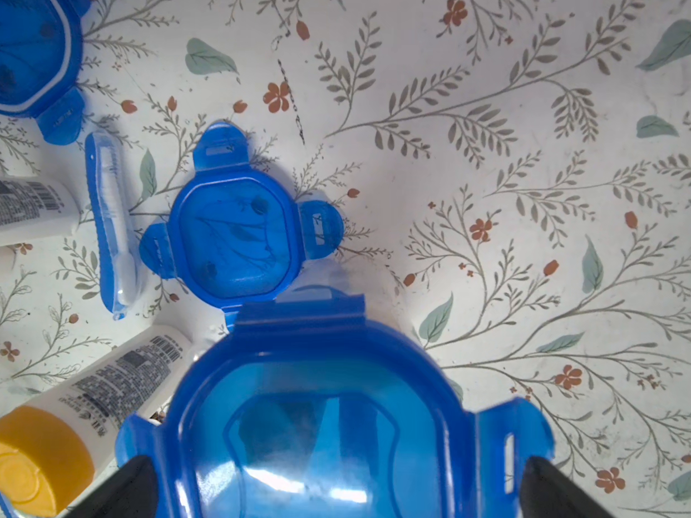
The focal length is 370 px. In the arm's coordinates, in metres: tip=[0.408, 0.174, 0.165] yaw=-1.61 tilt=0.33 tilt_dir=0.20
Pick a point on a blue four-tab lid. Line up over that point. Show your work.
Blue four-tab lid: pixel (238, 238)
Spot straight below the gripper: (360, 315)
Error right in the image ≈ -0.078 m
Error up in the image ≈ 0.046 m
Image right, in the arm's axes = (cos(yaw), sin(yaw)) = (cos(-1.61), sin(-1.61)) = (-0.039, -0.999)
Image up, in the arm's axes = (-sin(yaw), cos(yaw)) = (0.999, -0.039)
Move = error right × image right + error up × image up = -0.078 × (-0.039, -0.999) + 0.046 × (0.999, -0.039) = (0.049, 0.076) m
Target = tip + move = (0.408, 0.174) + (0.049, 0.076) = (0.457, 0.250) m
Length of the move = √(0.049² + 0.076²) = 0.090 m
Lined up already (within 0.02 m)? 0.090 ≥ 0.02, so no
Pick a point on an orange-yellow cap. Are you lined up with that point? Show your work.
Orange-yellow cap: pixel (30, 453)
Spot straight below the gripper: (360, 315)
Error right in the image ≈ -0.120 m
Error up in the image ≈ -0.022 m
Image right, in the arm's axes = (cos(yaw), sin(yaw)) = (cos(-1.61), sin(-1.61)) = (-0.039, -0.999)
Image up, in the arm's axes = (-sin(yaw), cos(yaw)) = (0.999, -0.039)
Move = error right × image right + error up × image up = -0.120 × (-0.039, -0.999) + (-0.022) × (0.999, -0.039) = (-0.017, 0.121) m
Target = tip + move = (0.408, 0.174) + (-0.017, 0.121) = (0.391, 0.295) m
Length of the move = √((-0.017)² + 0.121²) = 0.122 m
Lined up (within 0.02 m)? 0.122 ≥ 0.02, so no
